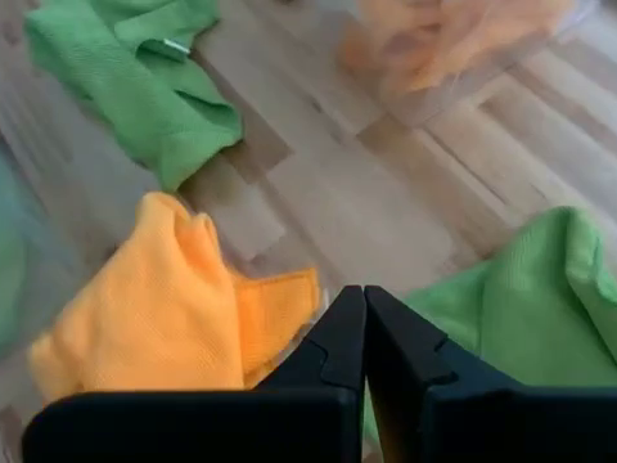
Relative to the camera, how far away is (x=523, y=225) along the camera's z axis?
0.936 feet

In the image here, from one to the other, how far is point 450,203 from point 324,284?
108mm

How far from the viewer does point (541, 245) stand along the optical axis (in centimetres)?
25.0

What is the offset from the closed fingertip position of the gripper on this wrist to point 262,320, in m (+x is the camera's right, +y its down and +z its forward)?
(-0.043, 0.035, 0.143)

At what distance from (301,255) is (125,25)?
0.237 meters

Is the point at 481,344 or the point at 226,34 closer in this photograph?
the point at 481,344

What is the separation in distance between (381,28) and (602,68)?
205 mm

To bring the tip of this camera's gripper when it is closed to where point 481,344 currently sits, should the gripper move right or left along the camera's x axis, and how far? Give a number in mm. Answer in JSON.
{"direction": "right", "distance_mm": 87}

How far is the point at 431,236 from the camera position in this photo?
0.290 metres

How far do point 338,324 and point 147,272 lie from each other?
182 mm

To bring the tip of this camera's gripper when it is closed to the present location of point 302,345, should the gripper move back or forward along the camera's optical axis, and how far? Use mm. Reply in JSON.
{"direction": "back", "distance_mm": 37}

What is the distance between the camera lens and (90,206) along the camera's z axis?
0.328m

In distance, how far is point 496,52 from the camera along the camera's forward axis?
316mm

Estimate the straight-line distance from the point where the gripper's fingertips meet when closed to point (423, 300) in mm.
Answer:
173

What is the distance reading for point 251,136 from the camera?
1.105ft

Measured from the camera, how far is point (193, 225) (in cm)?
25.8

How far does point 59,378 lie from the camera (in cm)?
22.8

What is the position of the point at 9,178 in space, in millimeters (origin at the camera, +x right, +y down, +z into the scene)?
(-238, -42, 340)

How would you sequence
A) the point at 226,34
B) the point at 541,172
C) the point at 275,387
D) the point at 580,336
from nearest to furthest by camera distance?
1. the point at 275,387
2. the point at 580,336
3. the point at 541,172
4. the point at 226,34

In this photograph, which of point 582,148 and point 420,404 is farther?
point 582,148

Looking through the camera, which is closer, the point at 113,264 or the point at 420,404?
the point at 420,404

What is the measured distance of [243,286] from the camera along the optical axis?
0.258 m

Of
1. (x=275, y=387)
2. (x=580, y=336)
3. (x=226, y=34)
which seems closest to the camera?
(x=275, y=387)

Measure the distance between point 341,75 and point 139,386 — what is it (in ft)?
0.902

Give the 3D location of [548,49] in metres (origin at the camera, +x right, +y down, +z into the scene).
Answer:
(0.201, -0.153, 0.339)

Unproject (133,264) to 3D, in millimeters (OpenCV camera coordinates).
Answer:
(-98, 18, 237)

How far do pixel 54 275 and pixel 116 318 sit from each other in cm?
11.6
